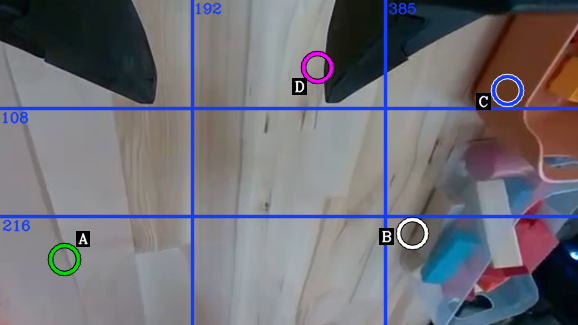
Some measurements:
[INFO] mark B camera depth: 0.39 m
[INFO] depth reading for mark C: 0.26 m
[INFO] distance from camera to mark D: 0.23 m
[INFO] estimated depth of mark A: 0.25 m
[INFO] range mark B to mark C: 0.19 m
